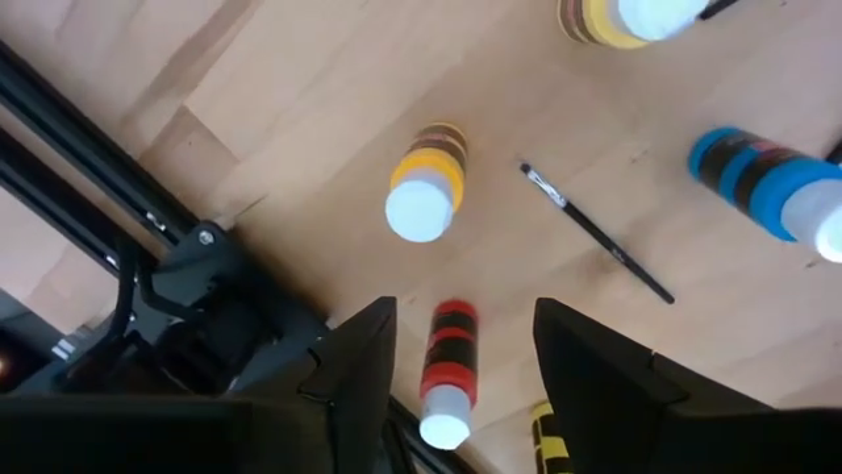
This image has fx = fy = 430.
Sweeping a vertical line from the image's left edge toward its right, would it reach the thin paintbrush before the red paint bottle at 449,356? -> no
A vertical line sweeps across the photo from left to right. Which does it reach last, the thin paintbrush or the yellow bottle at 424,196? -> the thin paintbrush
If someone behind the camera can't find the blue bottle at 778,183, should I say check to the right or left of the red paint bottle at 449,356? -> right
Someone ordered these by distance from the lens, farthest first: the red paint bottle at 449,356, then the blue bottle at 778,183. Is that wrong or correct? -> correct
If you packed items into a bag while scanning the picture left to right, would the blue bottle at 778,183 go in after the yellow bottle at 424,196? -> yes
